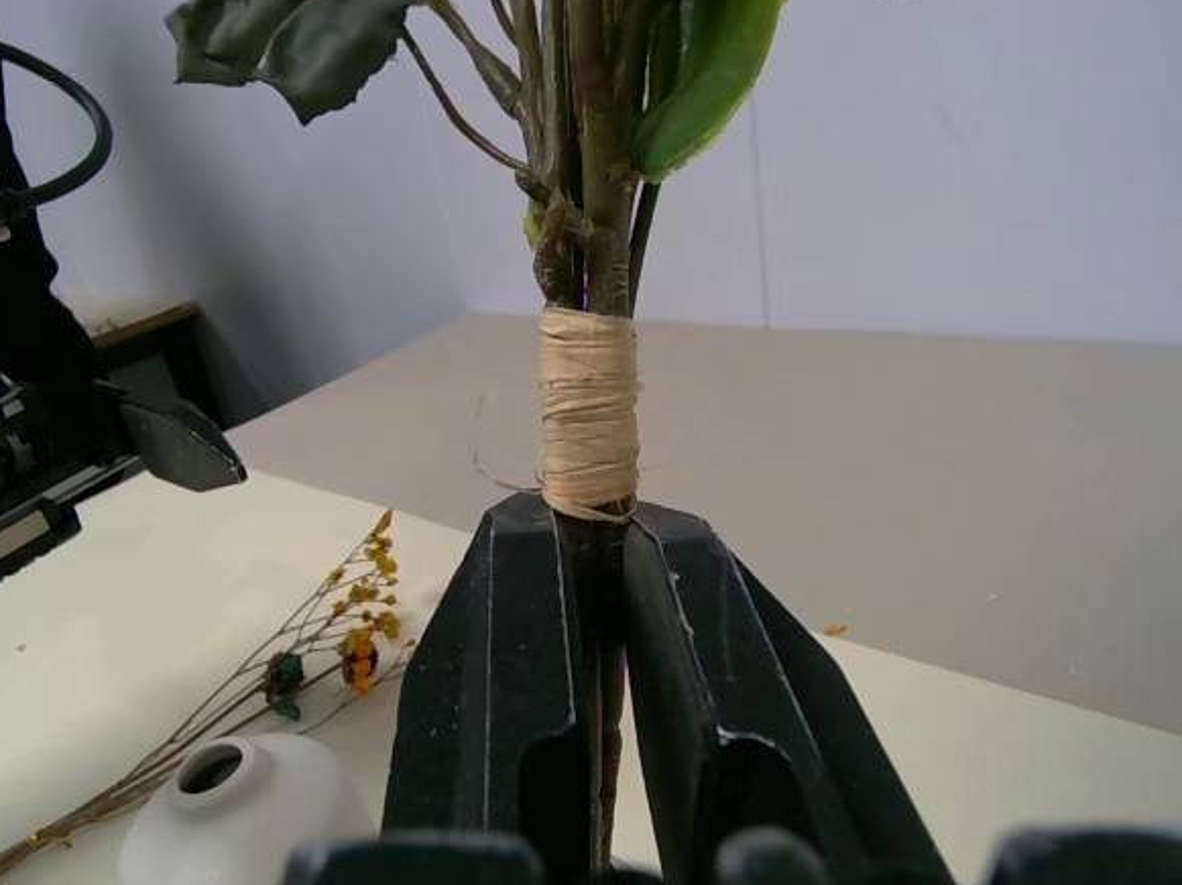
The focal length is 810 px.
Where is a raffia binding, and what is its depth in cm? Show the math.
Location: (588, 436)
Opposite edges: (589, 314), (589, 519)
Apparent size = 519 - 314 = 205 px
Actual size ≈ 2.3 cm
Depth = focal length * actual size / apparent size = 810 * 2.3 / 205 = 9.1 cm
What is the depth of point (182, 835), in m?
0.223
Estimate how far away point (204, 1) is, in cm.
12.4
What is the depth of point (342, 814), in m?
0.235
